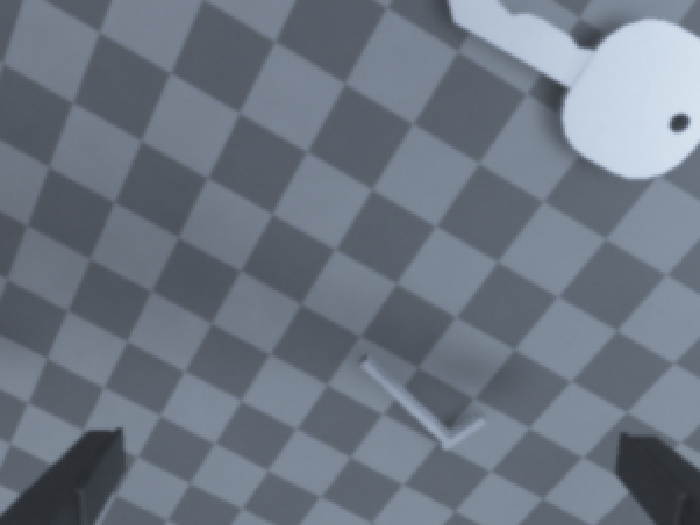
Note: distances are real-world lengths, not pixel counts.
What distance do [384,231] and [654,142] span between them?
5.6cm

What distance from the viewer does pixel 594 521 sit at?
0.558ft

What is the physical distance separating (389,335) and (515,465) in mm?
50

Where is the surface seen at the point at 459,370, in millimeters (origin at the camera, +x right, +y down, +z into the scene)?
(26, 26, 155)

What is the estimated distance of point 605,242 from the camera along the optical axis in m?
0.14

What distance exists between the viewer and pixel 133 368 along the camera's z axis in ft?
0.53

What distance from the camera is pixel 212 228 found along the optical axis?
144 mm

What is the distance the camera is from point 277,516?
176 millimetres

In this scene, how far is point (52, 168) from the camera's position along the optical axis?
0.462 ft

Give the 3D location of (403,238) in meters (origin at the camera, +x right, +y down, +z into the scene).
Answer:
(0.012, -0.005, 0.143)

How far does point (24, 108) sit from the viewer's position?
0.14 m

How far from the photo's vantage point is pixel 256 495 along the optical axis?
0.17 metres

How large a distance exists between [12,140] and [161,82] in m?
0.04
